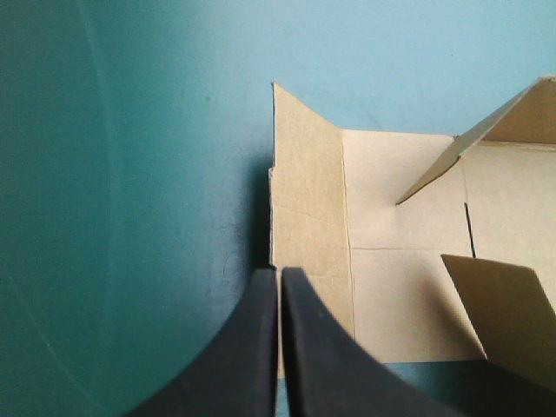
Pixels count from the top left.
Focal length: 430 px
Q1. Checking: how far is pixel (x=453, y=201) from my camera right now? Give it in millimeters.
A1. I'd say 352 mm.

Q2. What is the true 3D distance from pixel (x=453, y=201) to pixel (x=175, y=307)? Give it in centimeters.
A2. Around 23.2 cm, point to point.

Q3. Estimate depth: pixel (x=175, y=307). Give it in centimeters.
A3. Its depth is about 29.7 cm.

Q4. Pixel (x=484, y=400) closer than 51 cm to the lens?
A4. Yes

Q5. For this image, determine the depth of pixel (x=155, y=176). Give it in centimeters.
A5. I'd estimate 31.8 cm.

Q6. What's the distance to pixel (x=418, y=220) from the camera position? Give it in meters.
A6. Pixel (x=418, y=220) sits about 0.343 m away.

